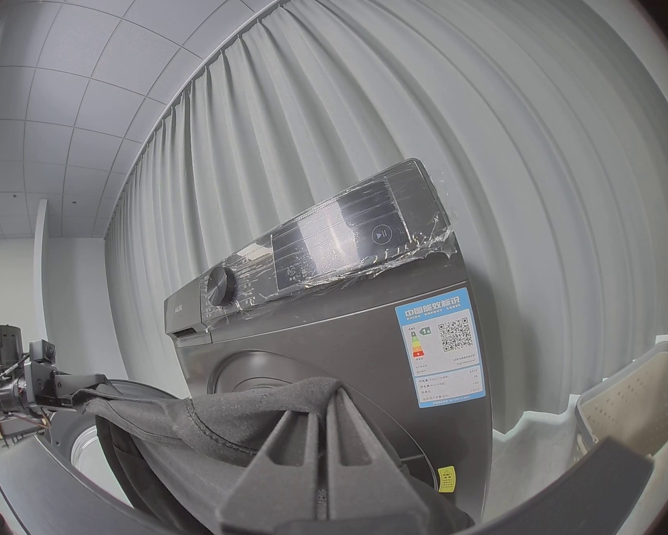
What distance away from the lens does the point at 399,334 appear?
0.609ft

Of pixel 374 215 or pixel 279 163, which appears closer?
pixel 374 215

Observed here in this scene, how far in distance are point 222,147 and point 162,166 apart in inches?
35.58

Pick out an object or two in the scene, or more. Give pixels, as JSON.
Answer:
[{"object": "shirt", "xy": [198, 426]}]

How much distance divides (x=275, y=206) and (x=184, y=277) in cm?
81.6

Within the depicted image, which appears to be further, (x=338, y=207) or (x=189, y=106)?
(x=189, y=106)

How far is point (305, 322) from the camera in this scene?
22.6 centimetres

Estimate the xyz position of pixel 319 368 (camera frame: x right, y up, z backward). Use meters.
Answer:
(-0.015, -0.119, -0.227)

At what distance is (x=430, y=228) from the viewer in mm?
165

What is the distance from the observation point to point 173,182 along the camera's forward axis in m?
1.237

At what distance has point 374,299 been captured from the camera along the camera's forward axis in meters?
0.193

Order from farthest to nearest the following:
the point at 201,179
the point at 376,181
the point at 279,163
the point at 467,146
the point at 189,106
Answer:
the point at 189,106
the point at 201,179
the point at 279,163
the point at 467,146
the point at 376,181

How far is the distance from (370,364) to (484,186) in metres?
0.738

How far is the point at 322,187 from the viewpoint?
79.9cm

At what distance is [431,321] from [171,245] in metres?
1.643

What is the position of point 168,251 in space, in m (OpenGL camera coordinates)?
(-1.211, 0.131, -1.247)

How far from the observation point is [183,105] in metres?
1.295

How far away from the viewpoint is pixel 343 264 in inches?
7.81
